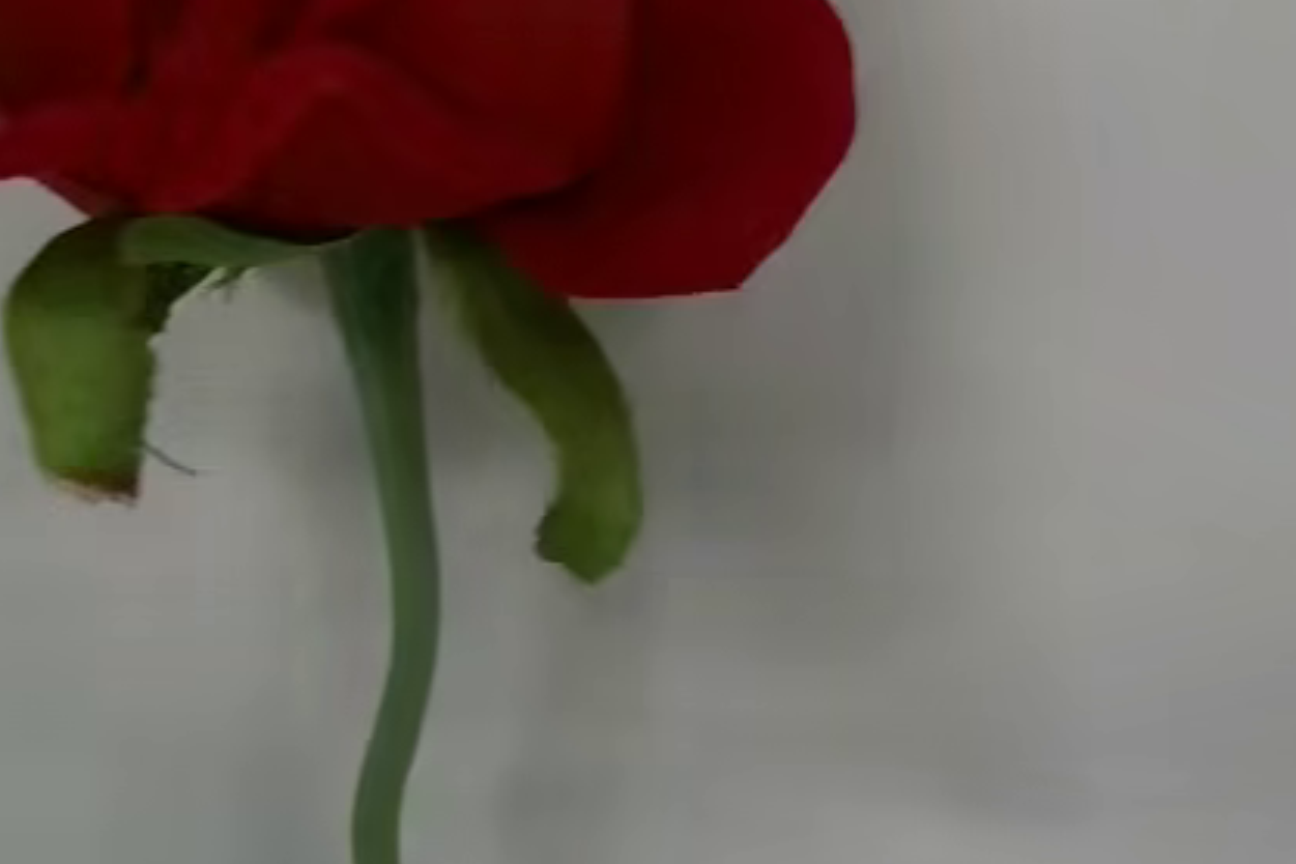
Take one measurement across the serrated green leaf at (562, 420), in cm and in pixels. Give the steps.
True span ≈ 2.5 cm
Edges: (505, 263), (616, 567)
Apparent span = √((616 - 505)² + (567 - 263)²) = 324 px
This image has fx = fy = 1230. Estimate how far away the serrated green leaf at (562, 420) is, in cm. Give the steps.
Depth = focal length · true span / apparent span = 1230 · 2.5 / 324 = 9.5 cm
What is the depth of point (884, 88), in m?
0.125
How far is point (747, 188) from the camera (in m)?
0.095
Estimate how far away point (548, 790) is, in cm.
13.3
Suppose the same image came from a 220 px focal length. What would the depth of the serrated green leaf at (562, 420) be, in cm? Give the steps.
Depth = focal length · true span / apparent span = 220 · 2.5 / 324 = 1.7 cm
